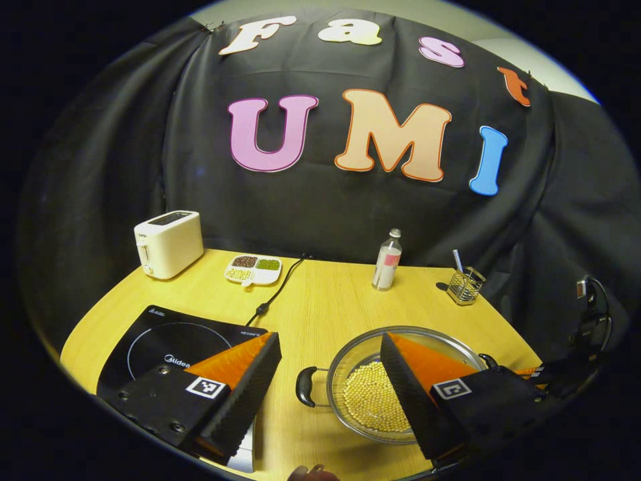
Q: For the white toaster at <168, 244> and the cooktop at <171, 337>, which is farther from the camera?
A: white toaster
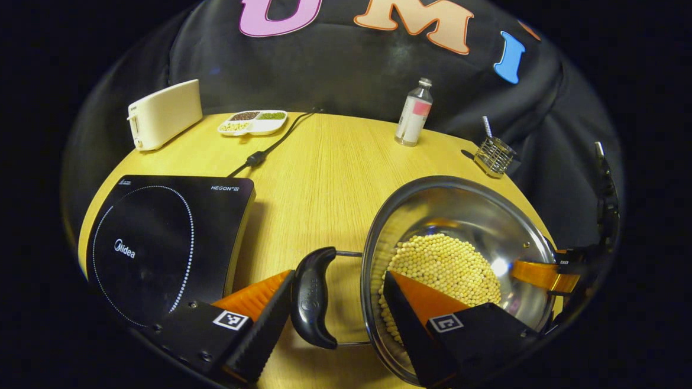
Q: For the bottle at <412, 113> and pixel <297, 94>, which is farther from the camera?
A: pixel <297, 94>
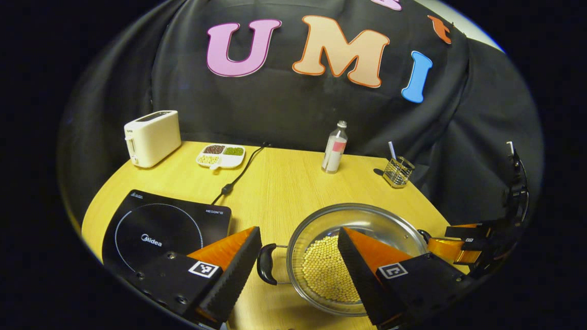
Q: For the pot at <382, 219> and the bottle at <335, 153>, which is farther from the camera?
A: bottle
